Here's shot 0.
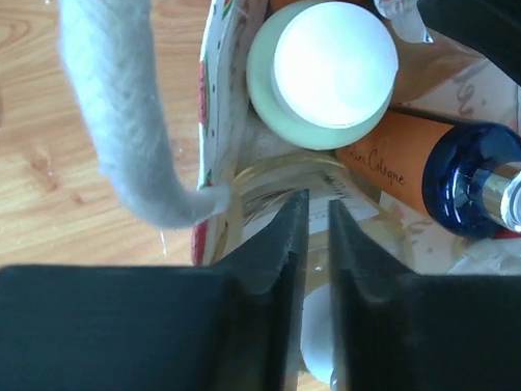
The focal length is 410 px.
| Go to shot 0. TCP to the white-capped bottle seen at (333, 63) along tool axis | 41 mm. |
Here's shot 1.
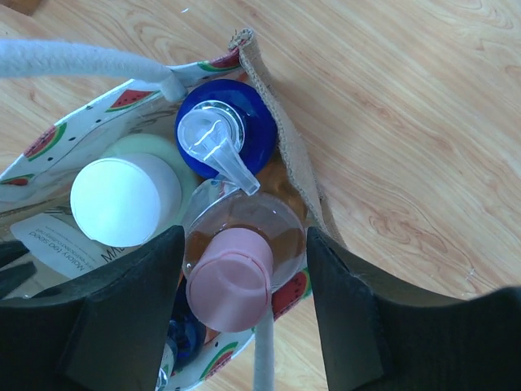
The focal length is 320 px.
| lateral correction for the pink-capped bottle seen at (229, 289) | Left: 4 mm. |
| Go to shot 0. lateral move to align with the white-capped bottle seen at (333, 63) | Right: 5 mm. |
